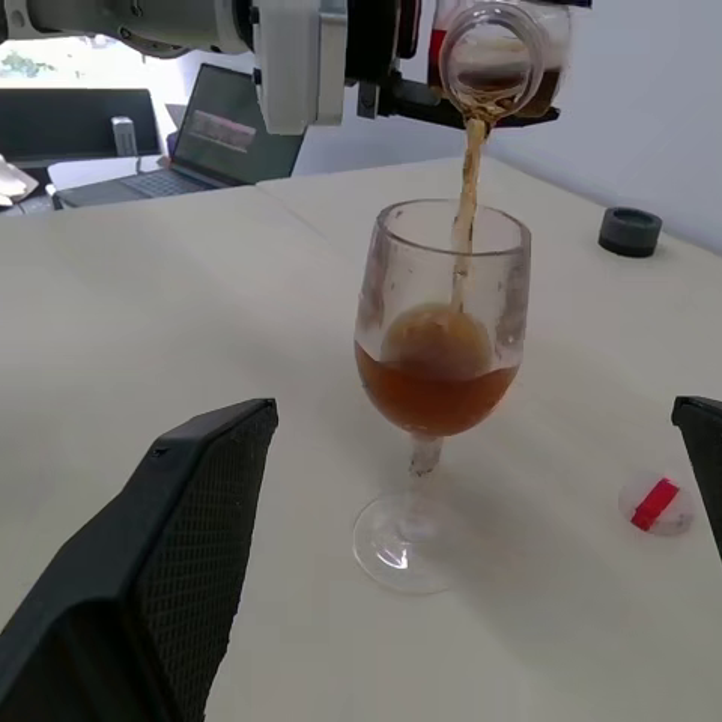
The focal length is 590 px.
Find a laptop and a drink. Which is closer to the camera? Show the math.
Laptop: pixel (224, 149), depth ≈ 114.6 cm
Drink: pixel (435, 387), depth ≈ 22.8 cm
Depths: 22.8 < 114.6
Closer: drink
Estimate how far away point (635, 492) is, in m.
0.340
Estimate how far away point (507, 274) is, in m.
0.217
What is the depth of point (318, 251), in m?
0.582
